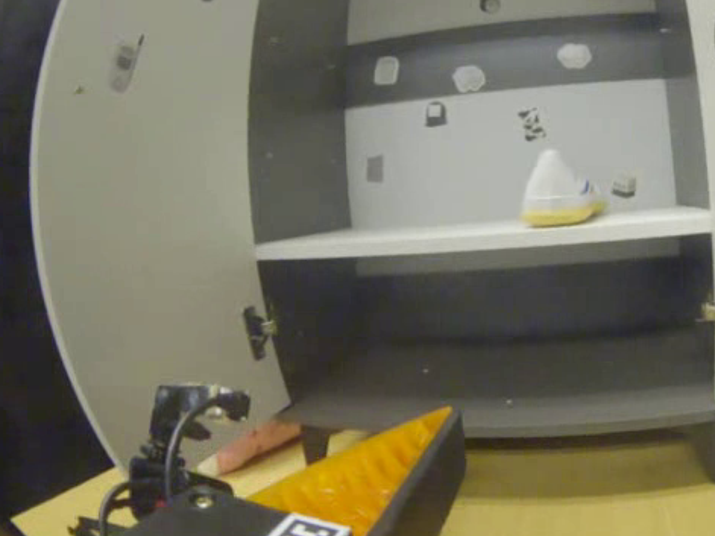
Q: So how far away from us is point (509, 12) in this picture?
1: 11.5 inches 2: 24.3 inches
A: 2
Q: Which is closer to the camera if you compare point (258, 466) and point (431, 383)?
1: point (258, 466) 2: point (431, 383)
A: 2
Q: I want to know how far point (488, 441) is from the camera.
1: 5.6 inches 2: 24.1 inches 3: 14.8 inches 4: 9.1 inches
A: 2
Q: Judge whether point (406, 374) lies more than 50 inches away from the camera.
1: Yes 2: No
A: 2
